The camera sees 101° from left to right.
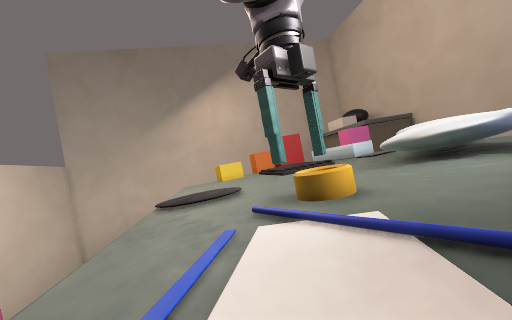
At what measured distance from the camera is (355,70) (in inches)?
124.95

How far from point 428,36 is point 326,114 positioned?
158.2cm

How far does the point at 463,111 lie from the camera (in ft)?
6.544

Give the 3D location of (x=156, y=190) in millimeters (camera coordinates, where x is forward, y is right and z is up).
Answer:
(2886, -1344, -412)

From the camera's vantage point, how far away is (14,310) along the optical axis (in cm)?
170.0

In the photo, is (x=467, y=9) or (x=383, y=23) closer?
(x=467, y=9)

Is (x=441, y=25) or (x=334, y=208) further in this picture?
(x=441, y=25)

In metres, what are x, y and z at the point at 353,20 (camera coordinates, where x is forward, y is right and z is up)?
(3.040, 1.387, 1.985)

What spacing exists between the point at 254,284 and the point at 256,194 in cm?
46.7

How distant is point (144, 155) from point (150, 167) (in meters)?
0.179

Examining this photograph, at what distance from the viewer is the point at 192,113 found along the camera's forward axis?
120.13 inches

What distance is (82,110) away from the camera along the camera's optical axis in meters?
2.736

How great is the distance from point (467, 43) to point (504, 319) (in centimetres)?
272.5

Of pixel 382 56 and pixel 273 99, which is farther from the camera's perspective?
pixel 382 56

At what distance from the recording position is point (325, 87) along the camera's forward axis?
11.730 ft

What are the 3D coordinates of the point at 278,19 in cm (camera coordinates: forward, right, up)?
(27.2, 2.9, 17.9)

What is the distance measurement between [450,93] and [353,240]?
2684 millimetres

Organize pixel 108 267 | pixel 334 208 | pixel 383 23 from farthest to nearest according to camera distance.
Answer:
pixel 383 23, pixel 334 208, pixel 108 267

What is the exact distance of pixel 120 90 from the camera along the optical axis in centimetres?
285.1

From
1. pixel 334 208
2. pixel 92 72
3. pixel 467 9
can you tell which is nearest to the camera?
pixel 334 208

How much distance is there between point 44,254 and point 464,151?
322.8 centimetres

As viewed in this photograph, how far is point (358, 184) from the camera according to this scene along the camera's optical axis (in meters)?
0.485

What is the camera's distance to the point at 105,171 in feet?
9.051
